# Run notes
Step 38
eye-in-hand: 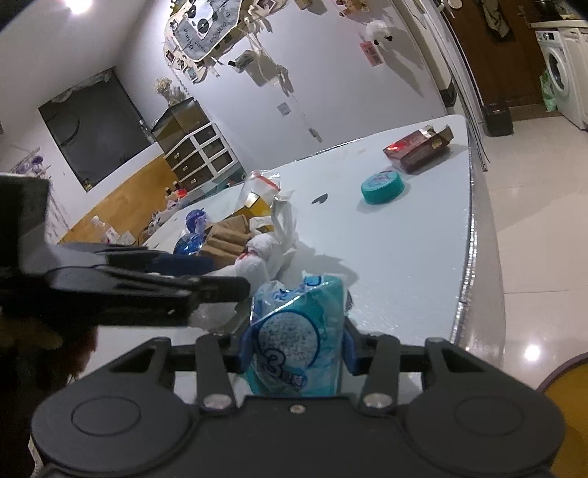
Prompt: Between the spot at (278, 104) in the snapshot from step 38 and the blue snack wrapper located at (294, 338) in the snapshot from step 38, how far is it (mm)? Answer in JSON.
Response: {"estimate_mm": 1271}

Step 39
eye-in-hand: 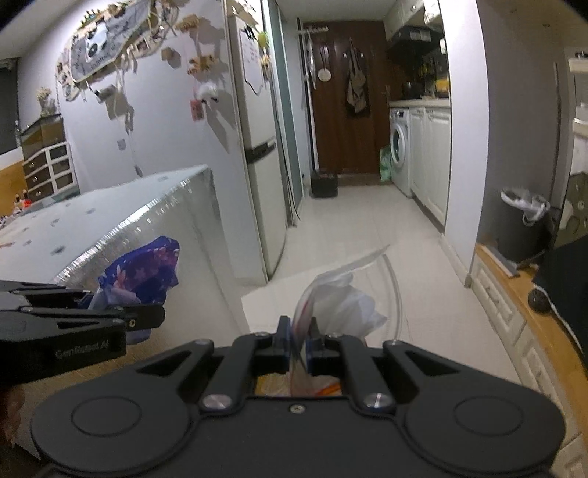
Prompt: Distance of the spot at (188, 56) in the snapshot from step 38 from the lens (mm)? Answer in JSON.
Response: {"estimate_mm": 1096}

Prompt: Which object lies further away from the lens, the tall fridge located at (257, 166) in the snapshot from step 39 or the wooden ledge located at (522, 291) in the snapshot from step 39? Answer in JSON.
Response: {"estimate": "tall fridge"}

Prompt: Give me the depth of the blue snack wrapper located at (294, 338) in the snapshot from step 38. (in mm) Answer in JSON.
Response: {"estimate_mm": 114}

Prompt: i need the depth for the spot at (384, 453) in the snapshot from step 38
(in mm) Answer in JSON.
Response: {"estimate_mm": 39}

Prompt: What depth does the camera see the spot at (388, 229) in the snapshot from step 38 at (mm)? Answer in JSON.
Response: {"estimate_mm": 245}

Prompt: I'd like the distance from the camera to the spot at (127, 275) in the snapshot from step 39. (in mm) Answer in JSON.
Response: {"estimate_mm": 176}

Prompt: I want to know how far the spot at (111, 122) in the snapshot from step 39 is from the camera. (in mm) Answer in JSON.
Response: {"estimate_mm": 1063}

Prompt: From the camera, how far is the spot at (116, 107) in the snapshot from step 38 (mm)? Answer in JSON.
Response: {"estimate_mm": 1466}

